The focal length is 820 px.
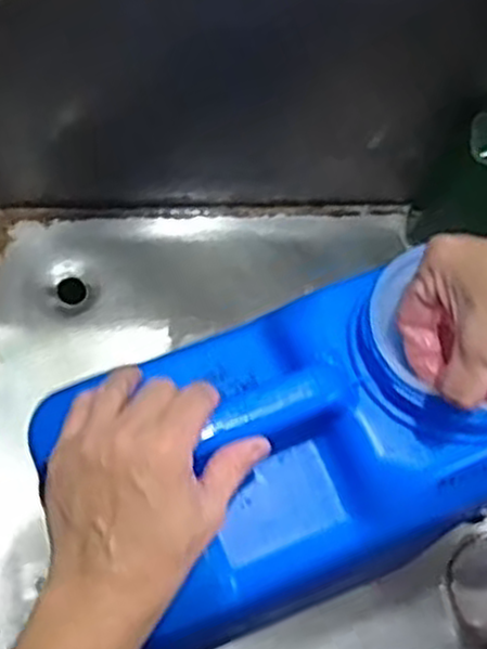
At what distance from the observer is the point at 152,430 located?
0.404 metres

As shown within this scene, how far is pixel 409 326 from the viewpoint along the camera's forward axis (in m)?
0.479

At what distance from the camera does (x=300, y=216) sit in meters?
0.975

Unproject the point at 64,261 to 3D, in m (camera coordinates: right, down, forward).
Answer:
(-0.205, -0.072, 0.919)

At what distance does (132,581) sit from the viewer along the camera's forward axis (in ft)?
1.268

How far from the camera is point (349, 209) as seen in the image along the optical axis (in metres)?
0.992

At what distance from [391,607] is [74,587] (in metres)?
0.535

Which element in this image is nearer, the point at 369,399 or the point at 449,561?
the point at 369,399

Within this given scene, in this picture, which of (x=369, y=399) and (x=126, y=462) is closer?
(x=126, y=462)

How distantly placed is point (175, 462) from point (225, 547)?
4.30 inches

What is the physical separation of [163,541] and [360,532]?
0.511 ft

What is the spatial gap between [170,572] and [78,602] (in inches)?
1.79

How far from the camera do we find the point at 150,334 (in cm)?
91.3

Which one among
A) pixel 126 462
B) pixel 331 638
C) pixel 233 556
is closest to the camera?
pixel 126 462

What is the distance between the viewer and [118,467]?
395 mm

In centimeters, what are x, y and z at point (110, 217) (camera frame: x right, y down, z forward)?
(-15.8, -12.6, 95.1)

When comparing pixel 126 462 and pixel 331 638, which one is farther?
pixel 331 638

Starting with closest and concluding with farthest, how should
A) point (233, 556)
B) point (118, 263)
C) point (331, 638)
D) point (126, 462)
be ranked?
point (126, 462), point (233, 556), point (331, 638), point (118, 263)

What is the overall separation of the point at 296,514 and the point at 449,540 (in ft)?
1.359

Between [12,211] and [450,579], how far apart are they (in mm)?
607

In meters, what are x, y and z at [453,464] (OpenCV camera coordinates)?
(0.118, 0.080, 0.492)

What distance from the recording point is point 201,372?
0.541 meters

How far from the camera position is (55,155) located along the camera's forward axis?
0.948m
